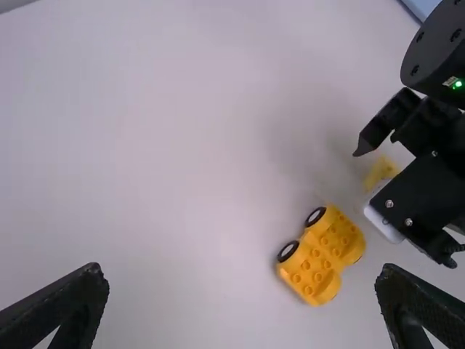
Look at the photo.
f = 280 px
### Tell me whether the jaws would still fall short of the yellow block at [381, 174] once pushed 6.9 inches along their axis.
Yes

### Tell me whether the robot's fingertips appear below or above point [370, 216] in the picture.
Below

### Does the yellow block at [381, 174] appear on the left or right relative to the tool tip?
Right

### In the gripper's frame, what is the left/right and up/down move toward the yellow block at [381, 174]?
Right: 6.5 inches, then down: 2.7 inches

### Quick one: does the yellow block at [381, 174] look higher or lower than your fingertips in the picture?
Higher

